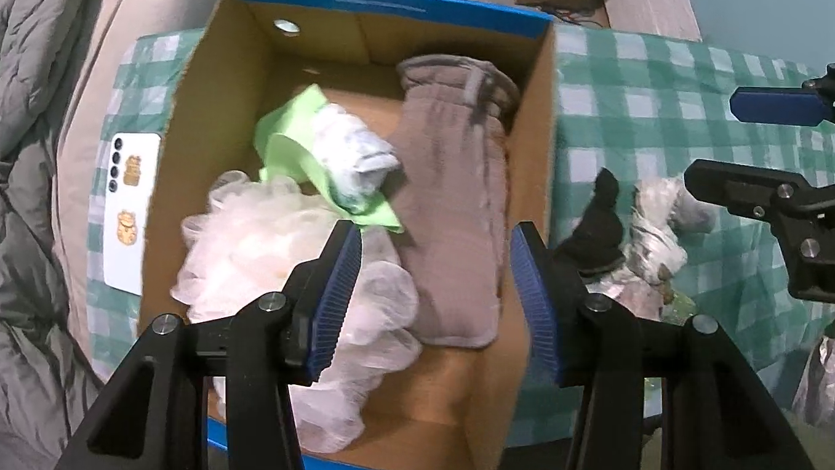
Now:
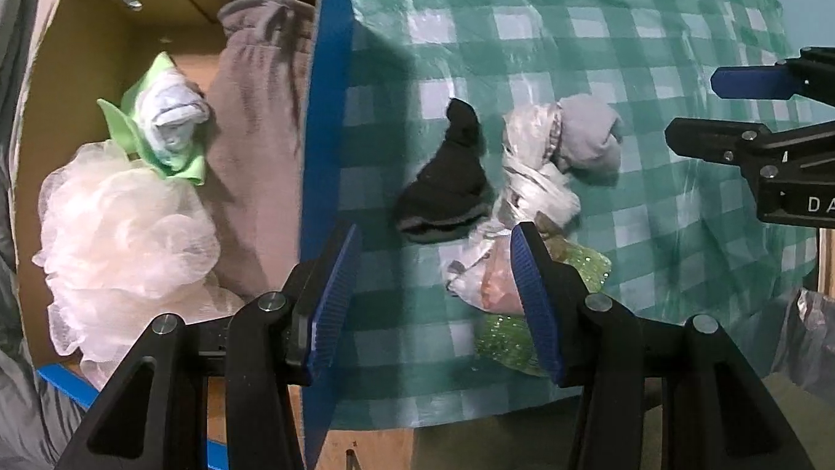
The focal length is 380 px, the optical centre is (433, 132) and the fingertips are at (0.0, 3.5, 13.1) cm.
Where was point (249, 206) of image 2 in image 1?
[429, 252]
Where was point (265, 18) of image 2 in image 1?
[473, 82]
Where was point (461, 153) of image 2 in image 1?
[610, 215]
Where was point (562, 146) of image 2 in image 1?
[676, 212]
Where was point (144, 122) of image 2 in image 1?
[328, 162]
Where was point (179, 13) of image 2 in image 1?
[336, 49]
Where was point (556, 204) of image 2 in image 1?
[674, 258]
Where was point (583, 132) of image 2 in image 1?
[694, 202]
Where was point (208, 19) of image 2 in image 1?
[372, 61]
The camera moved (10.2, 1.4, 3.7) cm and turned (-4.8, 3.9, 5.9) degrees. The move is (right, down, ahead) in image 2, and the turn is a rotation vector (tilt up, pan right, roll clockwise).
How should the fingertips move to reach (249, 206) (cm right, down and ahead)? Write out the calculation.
Same point in image 1: (429, 252)
Lens distortion: too large to triangulate
Estimated depth ~ 21.3 cm
Right of the camera ~ -11.4 cm
Down from the camera ~ 4.6 cm
Offset = (right, down, depth) - fingertips = (-11.4, 4.6, 21.3) - (0.0, 3.5, 13.1) = (-11.4, 1.1, 8.2) cm
Between the fingers? no
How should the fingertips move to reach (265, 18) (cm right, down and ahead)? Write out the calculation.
Same point in image 1: (473, 82)
Lens distortion: too large to triangulate
Estimated depth ~ 19.6 cm
Right of the camera ~ -9.6 cm
Down from the camera ~ -6.6 cm
Offset = (right, down, depth) - fingertips = (-9.6, -6.6, 19.6) - (0.0, 3.5, 13.1) = (-9.6, -10.1, 6.5) cm
Between the fingers? no
